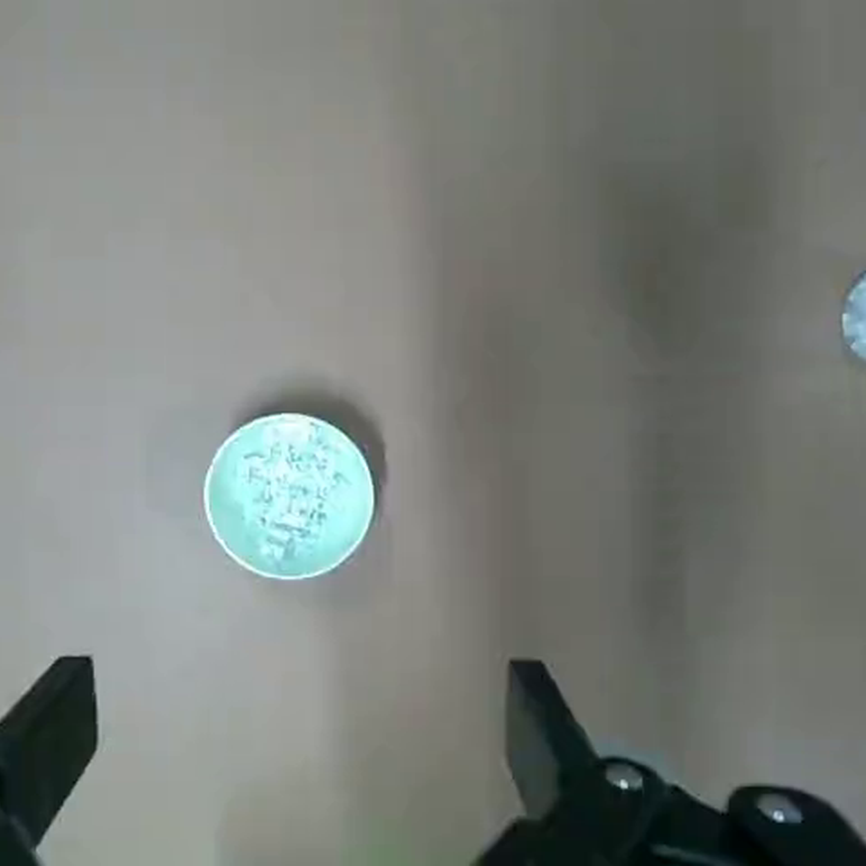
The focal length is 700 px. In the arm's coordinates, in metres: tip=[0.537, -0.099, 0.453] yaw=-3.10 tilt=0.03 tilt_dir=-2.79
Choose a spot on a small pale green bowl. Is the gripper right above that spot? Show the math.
Small pale green bowl: at (289, 495)
Where the gripper would land: (327, 443)
Offset right in the picture: about -0.033 m
Offset up in the picture: about -0.045 m
Picture right, in the arm's axes = (cos(yaw), sin(yaw)) = (cos(-3.10), sin(-3.10)) = (-0.999, -0.042)
Picture up, in the arm's axes = (-sin(yaw), cos(yaw)) = (0.042, -0.999)
Move = offset right * picture right + offset up * picture up = -0.033 * (-0.999, -0.042) + (-0.045) * (0.042, -0.999) = (0.031, 0.046) m
New position = tip + move = (0.537, -0.099) + (0.031, 0.046) = (0.568, -0.053) m
Length of the move = sqrt(0.031^2 + 0.046^2) = 0.055 m
Lined up (within 0.02 m)? 0.055 >= 0.02, so no
